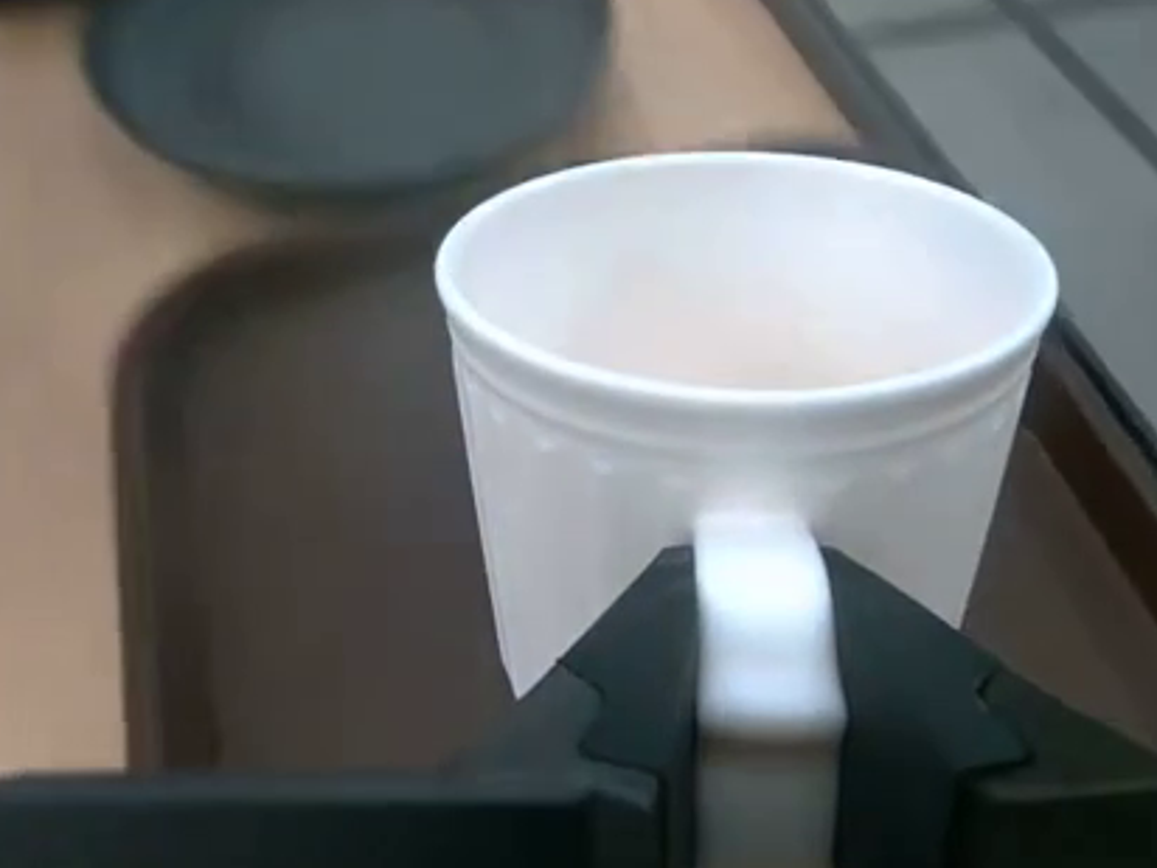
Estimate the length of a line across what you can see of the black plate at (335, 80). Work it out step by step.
True size ~ 23.3 cm
Opposite edges: (91, 78), (593, 78)
Size in the image = 593 - 91 = 502 px
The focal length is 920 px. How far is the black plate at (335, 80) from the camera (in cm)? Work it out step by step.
Distance = focal length * true size / size in the image = 920 * 23.3 / 502 = 42.7 cm
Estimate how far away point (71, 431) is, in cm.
34.5
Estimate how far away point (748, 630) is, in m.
0.090
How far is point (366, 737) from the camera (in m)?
0.287
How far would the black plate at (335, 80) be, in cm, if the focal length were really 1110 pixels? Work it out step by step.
Distance = focal length * true size / size in the image = 1110 * 23.3 / 502 = 51.5 cm
